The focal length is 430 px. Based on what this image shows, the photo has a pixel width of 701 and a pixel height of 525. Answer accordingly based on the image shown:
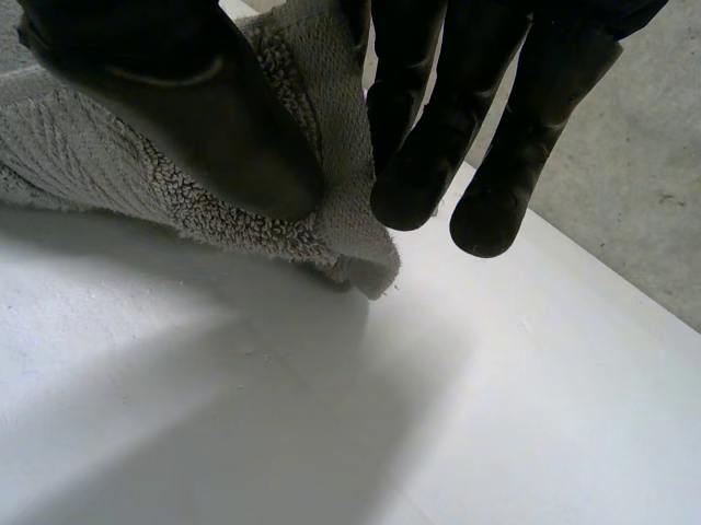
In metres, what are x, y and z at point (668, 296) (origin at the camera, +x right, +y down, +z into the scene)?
(0.409, 0.048, 0.542)

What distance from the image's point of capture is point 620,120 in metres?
0.535

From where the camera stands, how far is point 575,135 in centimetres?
56.5

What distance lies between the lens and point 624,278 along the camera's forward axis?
56.5 centimetres

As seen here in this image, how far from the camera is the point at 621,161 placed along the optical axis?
542 millimetres

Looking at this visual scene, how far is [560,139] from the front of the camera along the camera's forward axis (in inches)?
22.66

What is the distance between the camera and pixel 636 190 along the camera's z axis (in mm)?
540

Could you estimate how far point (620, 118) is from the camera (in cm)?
53.5

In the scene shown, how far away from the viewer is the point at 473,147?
63.5 centimetres

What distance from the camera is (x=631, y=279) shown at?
559 millimetres

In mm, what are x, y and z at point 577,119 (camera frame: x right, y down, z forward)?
(302, -182, 559)
